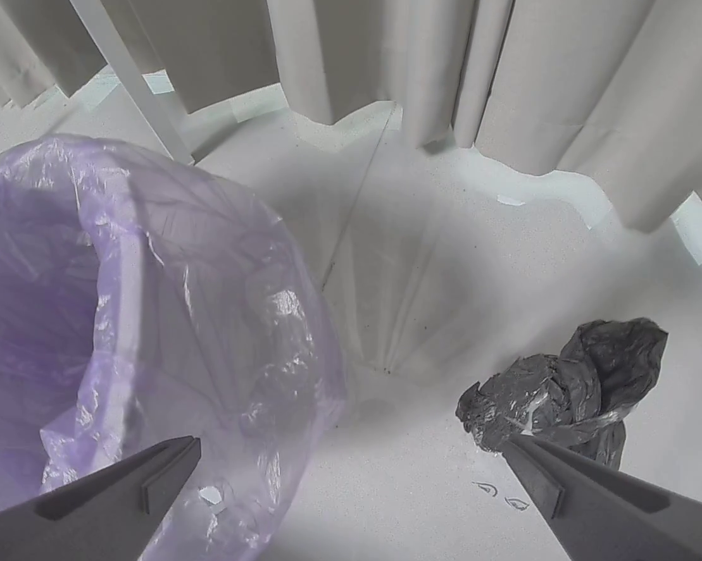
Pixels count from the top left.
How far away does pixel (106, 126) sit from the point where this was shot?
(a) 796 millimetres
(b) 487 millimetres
b
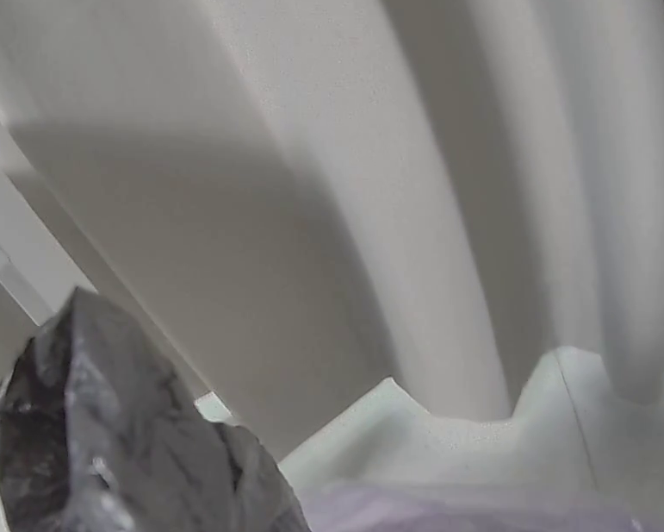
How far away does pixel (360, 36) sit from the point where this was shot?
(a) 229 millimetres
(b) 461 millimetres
a
